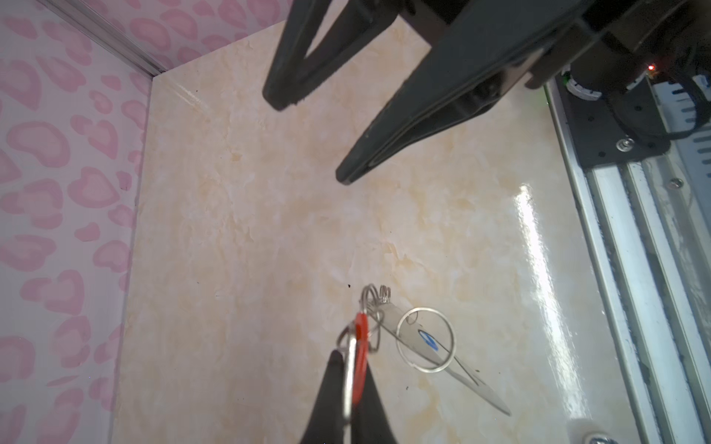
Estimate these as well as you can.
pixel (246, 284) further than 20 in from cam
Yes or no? No.
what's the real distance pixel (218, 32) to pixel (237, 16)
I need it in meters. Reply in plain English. Pixel (237, 16) lies at a distance from pixel (218, 32) of about 0.061 m.
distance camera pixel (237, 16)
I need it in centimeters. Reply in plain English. Pixel (237, 16) lies at roughly 51.3 cm from the camera.
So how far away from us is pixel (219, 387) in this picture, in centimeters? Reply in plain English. Relative to the camera, pixel (219, 387) sits at a depth of 37.1 cm.
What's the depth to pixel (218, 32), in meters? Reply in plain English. Seen from the camera, pixel (218, 32) lies at a depth of 0.541 m.
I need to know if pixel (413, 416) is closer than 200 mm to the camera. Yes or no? No.
